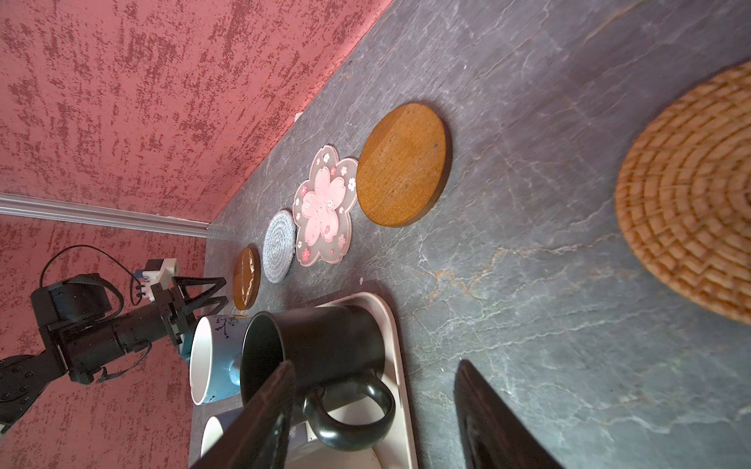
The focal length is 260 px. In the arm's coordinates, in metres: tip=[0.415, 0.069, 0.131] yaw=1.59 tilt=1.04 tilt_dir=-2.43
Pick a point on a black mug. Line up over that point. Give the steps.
Black mug: pixel (329, 339)
Where the gripper would land: (504, 348)
Offset right in the image ≈ -0.106 m
Offset up in the image ≈ 0.000 m
Image right, in the arm's axes = (cos(yaw), sin(yaw)) = (cos(1.59), sin(1.59)) = (-0.019, 1.000)
Image up, in the arm's axes = (-sin(yaw), cos(yaw)) = (-1.000, -0.019)
Move = offset right × image right + offset up × image up = -0.106 × (-0.019, 1.000) + 0.000 × (-1.000, -0.019) = (0.002, -0.106) m
Goal = tip + move = (0.415, 0.069) + (0.002, -0.106) = (0.417, -0.037) m
Length of the move = √(0.002² + (-0.106)²) = 0.106 m
Lined up already (within 0.02 m)? 0.106 ≥ 0.02, so no
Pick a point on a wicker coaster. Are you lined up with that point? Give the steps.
Wicker coaster: pixel (681, 188)
Where the gripper would land: (504, 348)
Offset right in the image ≈ 0.091 m
Offset up in the image ≈ 0.075 m
Image right, in the arm's axes = (cos(yaw), sin(yaw)) = (cos(1.59), sin(1.59)) = (-0.019, 1.000)
Image up, in the arm's axes = (-sin(yaw), cos(yaw)) = (-1.000, -0.019)
Move = offset right × image right + offset up × image up = 0.091 × (-0.019, 1.000) + 0.075 × (-1.000, -0.019) = (-0.077, 0.090) m
Goal = tip + move = (0.415, 0.069) + (-0.077, 0.090) = (0.338, 0.159) m
Length of the move = √((-0.077)² + 0.090²) = 0.118 m
Lined up (within 0.02 m)? 0.118 ≥ 0.02, so no
